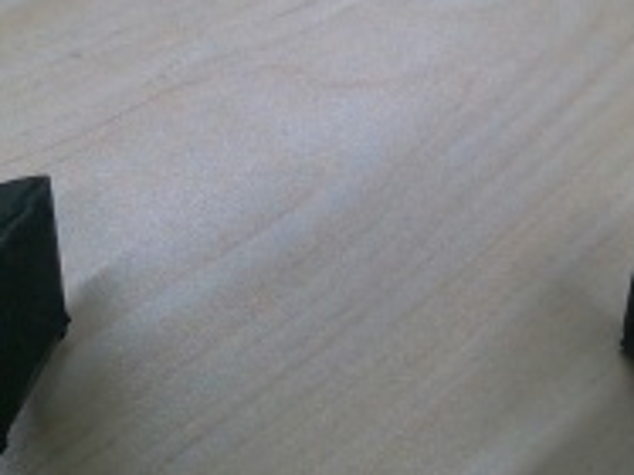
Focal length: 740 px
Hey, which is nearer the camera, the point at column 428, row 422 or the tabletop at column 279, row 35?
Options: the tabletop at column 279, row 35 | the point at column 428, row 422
the point at column 428, row 422

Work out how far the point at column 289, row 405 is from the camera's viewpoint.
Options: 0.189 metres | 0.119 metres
0.119 metres

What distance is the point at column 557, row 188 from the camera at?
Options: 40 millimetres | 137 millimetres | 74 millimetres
137 millimetres

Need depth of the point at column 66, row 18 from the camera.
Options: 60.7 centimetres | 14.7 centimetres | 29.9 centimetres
14.7 centimetres

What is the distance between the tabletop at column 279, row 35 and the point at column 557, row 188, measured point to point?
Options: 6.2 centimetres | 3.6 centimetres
6.2 centimetres

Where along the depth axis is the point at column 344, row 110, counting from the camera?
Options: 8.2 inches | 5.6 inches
5.6 inches

